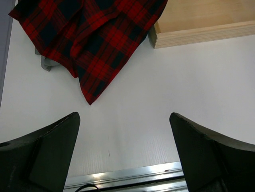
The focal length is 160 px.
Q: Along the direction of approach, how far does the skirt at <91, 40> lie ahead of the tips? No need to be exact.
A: About 24 centimetres.
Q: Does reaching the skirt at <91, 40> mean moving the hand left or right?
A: Left, as far as I can tell.
